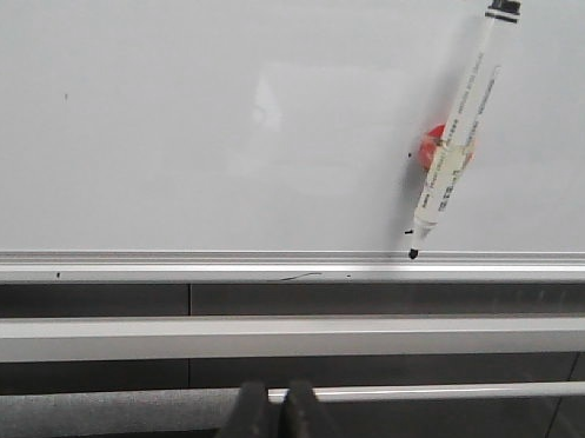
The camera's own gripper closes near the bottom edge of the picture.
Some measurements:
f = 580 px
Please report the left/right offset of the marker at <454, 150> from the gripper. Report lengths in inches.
Should be 3.6 inches to the right.

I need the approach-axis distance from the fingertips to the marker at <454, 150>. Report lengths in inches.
Approx. 7.8 inches.

